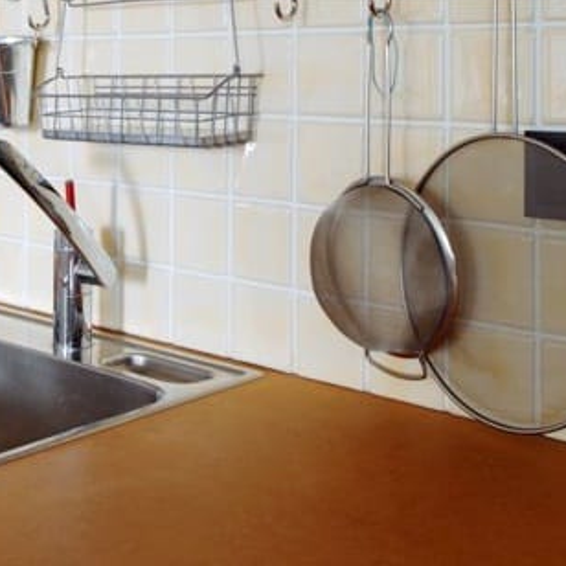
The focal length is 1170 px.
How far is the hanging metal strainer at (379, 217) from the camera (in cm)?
122.4
